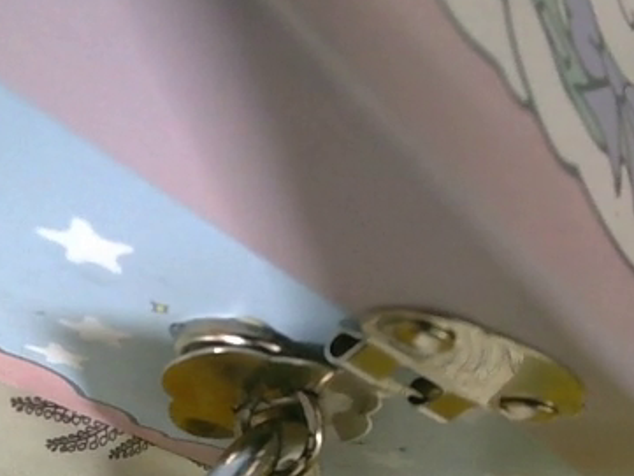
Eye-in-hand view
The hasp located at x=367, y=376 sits 6.7 cm from the camera.
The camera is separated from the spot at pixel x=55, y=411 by 9.1 cm.
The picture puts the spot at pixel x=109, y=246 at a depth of 5.7 cm.
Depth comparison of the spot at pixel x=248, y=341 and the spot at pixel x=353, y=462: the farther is the spot at pixel x=353, y=462.
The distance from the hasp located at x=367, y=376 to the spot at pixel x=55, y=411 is 4.8 cm.
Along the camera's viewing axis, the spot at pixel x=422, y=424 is 7.5 cm out.
